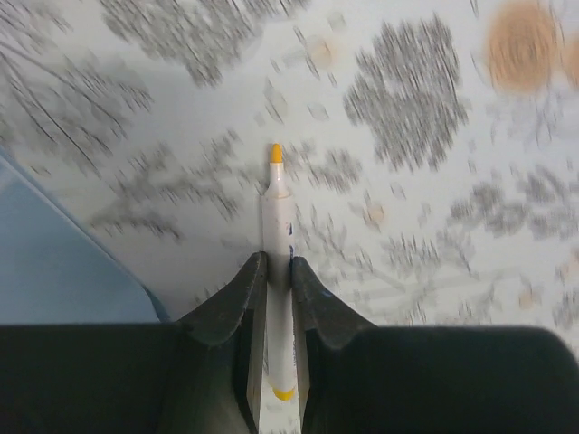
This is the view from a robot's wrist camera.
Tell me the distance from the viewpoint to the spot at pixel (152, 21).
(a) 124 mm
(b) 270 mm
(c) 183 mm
a
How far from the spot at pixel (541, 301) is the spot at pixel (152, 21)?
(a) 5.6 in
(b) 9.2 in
b
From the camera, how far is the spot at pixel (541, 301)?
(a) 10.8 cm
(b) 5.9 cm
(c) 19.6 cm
c
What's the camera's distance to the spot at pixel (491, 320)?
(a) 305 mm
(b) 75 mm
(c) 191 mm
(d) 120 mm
c
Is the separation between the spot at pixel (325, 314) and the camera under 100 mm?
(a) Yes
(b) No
a
